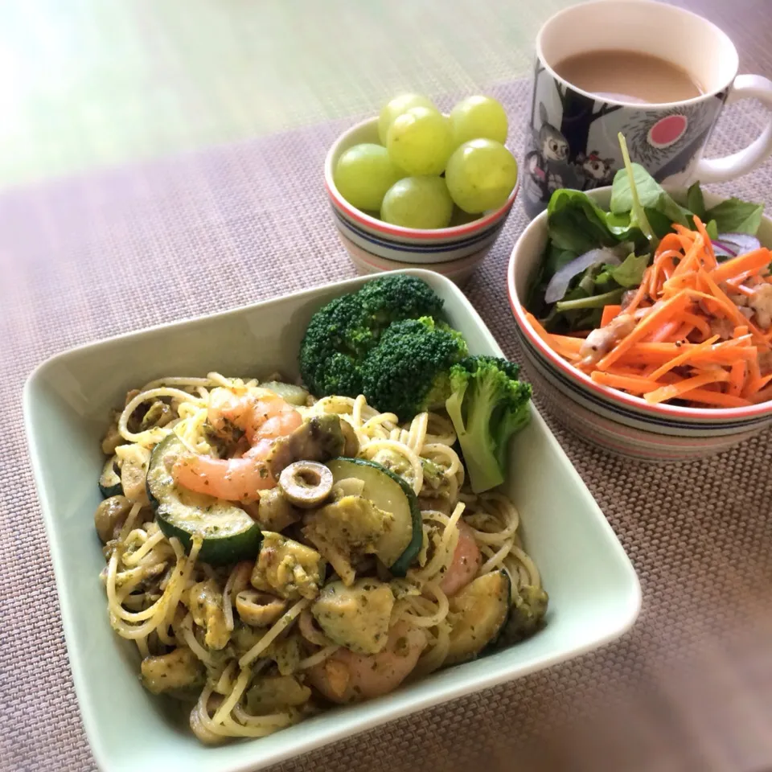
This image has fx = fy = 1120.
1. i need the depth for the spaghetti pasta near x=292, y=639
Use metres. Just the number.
0.391
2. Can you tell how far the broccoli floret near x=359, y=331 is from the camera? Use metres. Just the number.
0.456
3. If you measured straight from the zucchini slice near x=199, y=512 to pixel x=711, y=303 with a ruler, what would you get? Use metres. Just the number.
0.219
